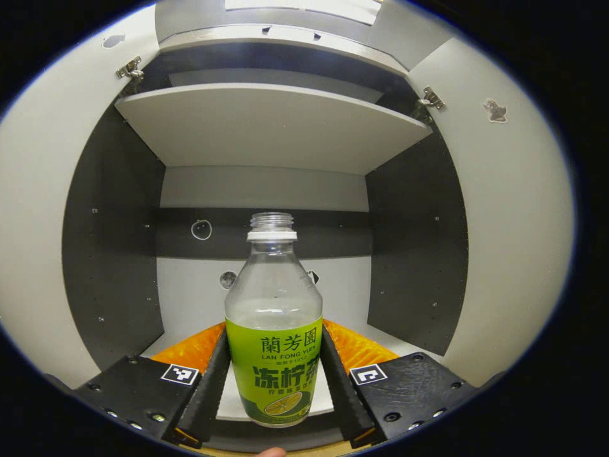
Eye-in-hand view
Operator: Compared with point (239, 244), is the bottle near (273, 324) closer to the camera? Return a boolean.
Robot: true
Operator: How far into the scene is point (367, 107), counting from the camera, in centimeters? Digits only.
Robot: 22.7
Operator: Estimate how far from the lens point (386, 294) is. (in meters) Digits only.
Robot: 0.392
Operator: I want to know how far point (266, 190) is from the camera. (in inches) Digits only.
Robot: 15.9
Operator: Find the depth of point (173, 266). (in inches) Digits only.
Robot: 12.8
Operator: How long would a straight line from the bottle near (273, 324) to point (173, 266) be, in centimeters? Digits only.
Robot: 33.4
